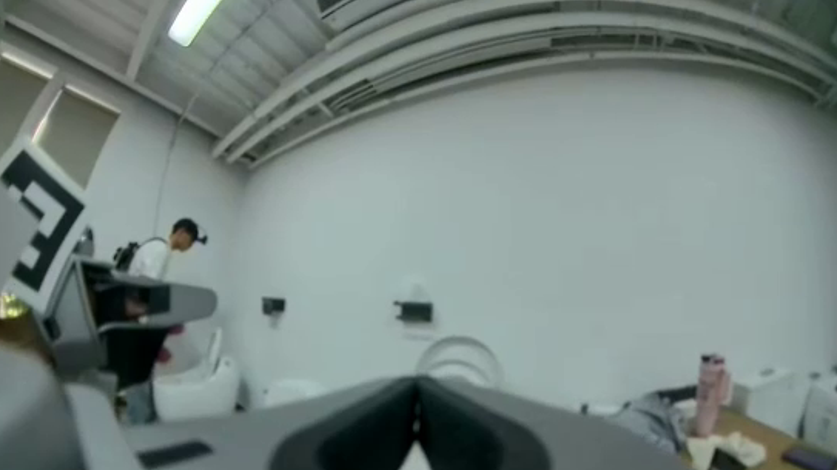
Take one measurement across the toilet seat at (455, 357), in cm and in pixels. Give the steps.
Real size: about 28.5 cm
Endpoints: (424, 352), (498, 366)
Apparent size = sqrt((498 - 424)^2 + (366 - 352)^2) = 75 px
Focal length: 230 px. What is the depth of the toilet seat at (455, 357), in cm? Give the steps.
Depth = focal length * real size / apparent size = 230 * 28.5 / 75 = 87.4 cm
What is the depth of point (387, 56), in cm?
115.7
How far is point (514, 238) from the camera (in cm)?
101.4
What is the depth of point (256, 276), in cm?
184.0
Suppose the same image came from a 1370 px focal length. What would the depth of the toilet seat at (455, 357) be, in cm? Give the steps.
Depth = focal length * real size / apparent size = 1370 * 28.5 / 75 = 520.6 cm
